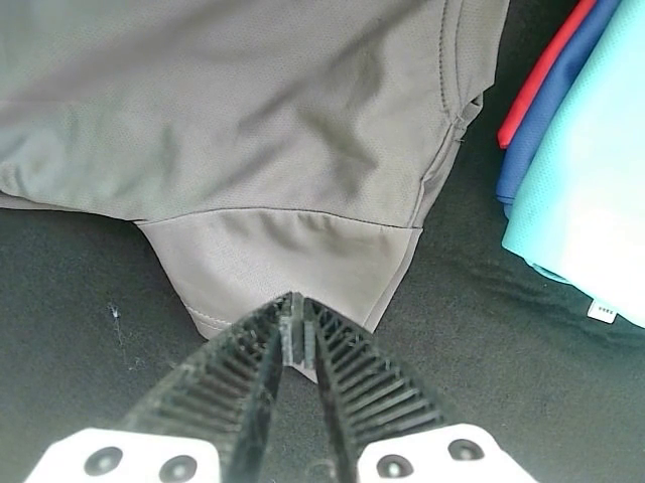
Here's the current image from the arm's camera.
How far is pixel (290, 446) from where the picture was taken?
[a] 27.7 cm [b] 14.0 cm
a
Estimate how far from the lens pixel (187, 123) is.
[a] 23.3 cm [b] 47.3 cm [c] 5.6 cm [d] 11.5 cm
a
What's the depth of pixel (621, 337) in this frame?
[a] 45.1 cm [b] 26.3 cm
b
